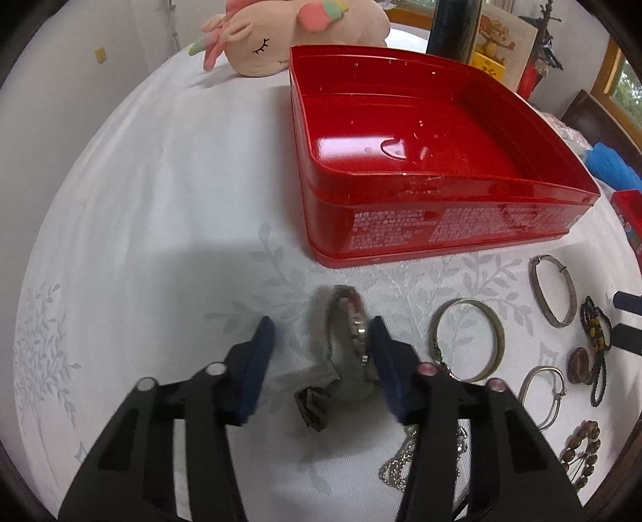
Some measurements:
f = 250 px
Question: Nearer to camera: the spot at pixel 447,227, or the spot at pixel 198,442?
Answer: the spot at pixel 198,442

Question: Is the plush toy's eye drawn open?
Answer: No, its eye is drawn closed, with lashes.

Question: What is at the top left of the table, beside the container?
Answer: A plush toy

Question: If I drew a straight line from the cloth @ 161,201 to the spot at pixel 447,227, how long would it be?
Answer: 8.0 inches

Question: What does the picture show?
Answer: A black two-fingered gripper reaches over a table with a white leaf-patterned cloth, holding a red open container, bracelets and other jewellery, and a plush toy.

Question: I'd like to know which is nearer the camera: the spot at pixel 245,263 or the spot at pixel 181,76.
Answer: the spot at pixel 245,263

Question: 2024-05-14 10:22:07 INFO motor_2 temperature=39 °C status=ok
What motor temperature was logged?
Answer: The logged temperature of motor_2 was 39 °C.

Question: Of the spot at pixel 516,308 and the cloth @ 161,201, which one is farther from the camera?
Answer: the cloth @ 161,201

